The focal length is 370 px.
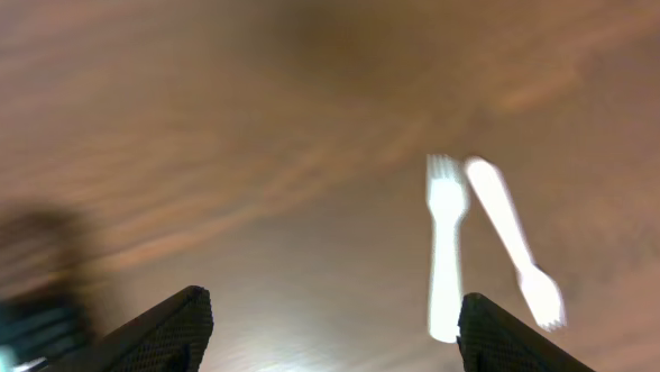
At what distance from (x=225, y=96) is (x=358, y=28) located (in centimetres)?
13.7

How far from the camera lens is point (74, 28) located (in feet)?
1.09

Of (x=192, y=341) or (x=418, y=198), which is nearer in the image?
(x=192, y=341)

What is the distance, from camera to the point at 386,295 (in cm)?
31.9

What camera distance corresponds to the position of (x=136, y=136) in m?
0.33

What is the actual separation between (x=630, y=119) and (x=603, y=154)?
0.04 metres

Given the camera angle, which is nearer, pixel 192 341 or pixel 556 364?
pixel 556 364

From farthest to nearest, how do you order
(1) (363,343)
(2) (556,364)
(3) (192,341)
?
(1) (363,343) → (3) (192,341) → (2) (556,364)

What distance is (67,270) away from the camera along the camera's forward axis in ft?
1.05

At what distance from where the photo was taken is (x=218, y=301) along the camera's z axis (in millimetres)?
318

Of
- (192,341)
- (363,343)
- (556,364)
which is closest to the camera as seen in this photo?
(556,364)

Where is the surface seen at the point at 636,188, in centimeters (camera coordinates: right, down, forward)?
(27.9, 0.2, 32.5)

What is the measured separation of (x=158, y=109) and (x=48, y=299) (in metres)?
0.19

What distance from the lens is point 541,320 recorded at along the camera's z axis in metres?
0.32

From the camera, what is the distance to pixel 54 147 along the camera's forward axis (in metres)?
0.33

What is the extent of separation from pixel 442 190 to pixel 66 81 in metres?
0.35

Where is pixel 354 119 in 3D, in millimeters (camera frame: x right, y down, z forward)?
(22, -60, 329)

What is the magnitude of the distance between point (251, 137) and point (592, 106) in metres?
0.31

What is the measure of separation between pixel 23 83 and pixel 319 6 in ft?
0.92

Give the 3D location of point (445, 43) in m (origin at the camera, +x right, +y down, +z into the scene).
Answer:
(0.106, -0.132, 0.334)

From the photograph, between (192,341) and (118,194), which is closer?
(192,341)

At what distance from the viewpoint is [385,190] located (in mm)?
325

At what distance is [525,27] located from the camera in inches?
13.19
